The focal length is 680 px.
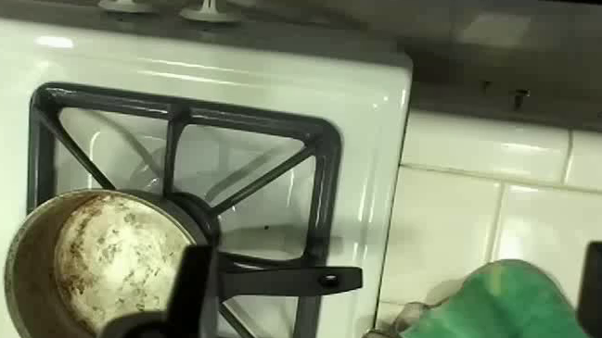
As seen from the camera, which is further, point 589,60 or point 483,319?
point 589,60

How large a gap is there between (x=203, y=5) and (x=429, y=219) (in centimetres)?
27.2

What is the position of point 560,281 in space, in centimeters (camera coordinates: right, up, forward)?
(20.9, -9.2, 55.5)

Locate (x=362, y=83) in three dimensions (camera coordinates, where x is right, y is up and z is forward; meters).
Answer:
(0.048, 0.068, 0.546)

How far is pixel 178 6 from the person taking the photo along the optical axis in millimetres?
629

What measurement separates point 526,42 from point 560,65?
0.07 metres

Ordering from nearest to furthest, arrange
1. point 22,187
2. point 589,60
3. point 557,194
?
point 557,194 < point 22,187 < point 589,60

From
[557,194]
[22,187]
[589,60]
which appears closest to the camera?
[557,194]

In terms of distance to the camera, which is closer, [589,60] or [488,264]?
[488,264]

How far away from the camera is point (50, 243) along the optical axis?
0.57 metres

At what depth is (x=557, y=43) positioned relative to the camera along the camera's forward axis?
119.4 centimetres

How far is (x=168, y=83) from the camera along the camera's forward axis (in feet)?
1.86

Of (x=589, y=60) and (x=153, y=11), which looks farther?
(x=589, y=60)

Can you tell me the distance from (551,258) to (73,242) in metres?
0.40

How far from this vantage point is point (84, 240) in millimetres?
578

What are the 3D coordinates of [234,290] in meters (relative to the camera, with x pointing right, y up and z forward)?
(-0.051, -0.093, 0.518)

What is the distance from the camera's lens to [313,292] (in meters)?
0.52

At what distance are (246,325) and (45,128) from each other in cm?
24.8

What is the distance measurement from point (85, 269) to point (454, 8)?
862 millimetres

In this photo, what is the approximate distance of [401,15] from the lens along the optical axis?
123.2cm

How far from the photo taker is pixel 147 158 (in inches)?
23.13

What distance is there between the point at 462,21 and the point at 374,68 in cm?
73.0

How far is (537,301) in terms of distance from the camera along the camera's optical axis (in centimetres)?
55.1
